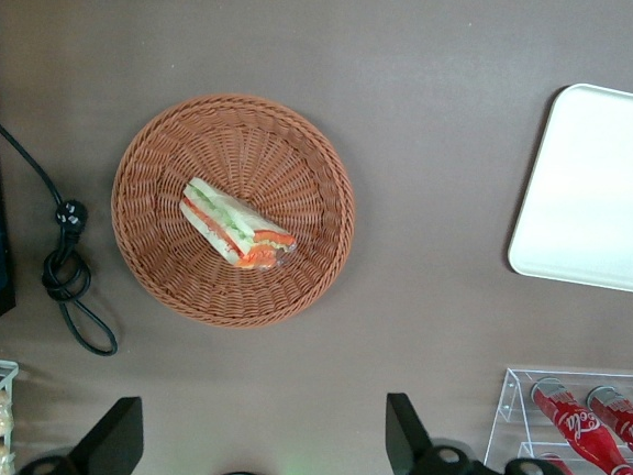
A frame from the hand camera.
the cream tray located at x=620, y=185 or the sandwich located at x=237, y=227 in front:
The sandwich
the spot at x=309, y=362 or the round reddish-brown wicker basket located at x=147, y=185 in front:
The round reddish-brown wicker basket located at x=147, y=185
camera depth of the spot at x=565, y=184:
58 cm
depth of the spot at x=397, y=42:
52 cm
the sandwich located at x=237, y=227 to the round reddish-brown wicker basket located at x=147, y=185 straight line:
16 cm
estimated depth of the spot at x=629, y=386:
68 cm
